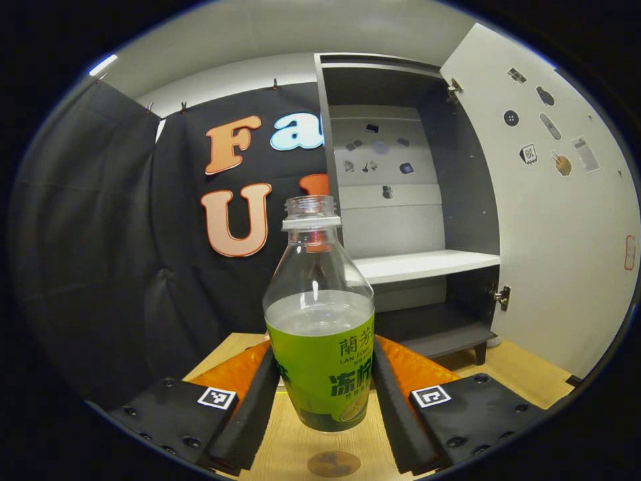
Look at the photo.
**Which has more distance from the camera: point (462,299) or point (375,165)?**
point (375,165)

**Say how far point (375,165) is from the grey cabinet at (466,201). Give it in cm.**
32.6

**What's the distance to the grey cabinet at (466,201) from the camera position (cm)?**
48.7

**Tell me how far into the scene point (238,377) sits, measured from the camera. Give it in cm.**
8.4

